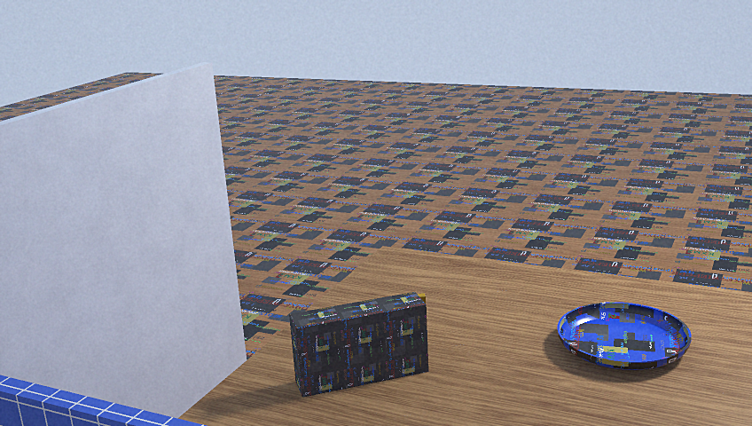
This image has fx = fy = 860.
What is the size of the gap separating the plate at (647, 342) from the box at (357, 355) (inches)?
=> 6.9
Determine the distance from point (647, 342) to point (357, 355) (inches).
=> 14.9
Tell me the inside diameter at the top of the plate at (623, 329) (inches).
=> 6.3
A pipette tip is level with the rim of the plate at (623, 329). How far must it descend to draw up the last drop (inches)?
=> 0.7
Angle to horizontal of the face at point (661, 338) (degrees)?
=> 0
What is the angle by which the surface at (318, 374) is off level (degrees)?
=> 90
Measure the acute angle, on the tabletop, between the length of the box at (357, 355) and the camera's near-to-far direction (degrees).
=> 74
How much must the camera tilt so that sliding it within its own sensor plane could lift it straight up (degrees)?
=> 19
